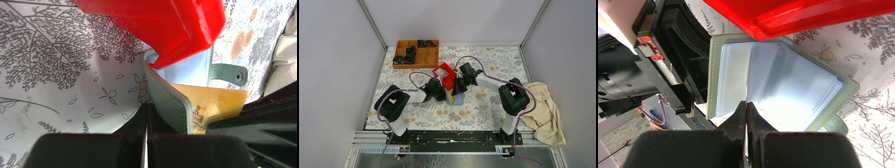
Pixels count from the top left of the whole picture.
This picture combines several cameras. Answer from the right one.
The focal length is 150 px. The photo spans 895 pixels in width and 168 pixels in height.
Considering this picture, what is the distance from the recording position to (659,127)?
2.053ft

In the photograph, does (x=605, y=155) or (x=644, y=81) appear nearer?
(x=644, y=81)

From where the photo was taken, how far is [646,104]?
0.684m

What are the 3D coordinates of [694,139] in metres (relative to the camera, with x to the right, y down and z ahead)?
(-0.011, 0.011, 0.032)

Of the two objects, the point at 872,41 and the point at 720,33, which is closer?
the point at 872,41

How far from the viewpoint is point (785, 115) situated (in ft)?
0.673

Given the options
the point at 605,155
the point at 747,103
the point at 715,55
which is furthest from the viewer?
the point at 605,155

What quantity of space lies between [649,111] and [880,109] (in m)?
0.824

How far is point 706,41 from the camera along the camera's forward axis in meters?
0.144

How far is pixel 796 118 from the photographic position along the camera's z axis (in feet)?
0.631

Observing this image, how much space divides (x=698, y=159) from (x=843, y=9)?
0.108 meters

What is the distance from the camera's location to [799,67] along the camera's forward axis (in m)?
0.165

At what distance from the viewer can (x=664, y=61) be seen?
10.9 centimetres

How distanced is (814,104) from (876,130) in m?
0.059

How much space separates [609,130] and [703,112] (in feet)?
7.784

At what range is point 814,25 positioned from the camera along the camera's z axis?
10.4cm

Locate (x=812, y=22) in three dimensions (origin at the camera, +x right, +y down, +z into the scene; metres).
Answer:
(0.044, -0.043, 0.103)
